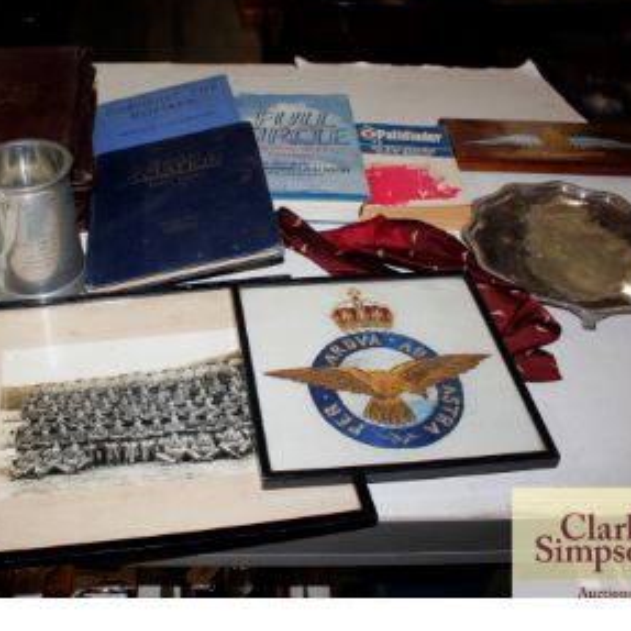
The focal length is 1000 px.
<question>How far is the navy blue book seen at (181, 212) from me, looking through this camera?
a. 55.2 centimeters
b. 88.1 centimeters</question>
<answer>b</answer>
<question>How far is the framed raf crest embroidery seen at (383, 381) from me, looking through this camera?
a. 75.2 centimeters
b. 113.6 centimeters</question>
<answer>a</answer>
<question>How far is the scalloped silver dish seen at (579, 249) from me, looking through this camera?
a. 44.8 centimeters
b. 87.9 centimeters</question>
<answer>b</answer>
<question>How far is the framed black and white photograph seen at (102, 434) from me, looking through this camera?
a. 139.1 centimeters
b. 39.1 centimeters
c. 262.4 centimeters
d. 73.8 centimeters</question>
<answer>d</answer>
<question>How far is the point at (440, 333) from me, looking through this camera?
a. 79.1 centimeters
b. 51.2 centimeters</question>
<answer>a</answer>
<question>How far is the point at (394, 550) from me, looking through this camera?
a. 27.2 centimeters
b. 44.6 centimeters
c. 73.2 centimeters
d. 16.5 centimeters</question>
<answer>c</answer>
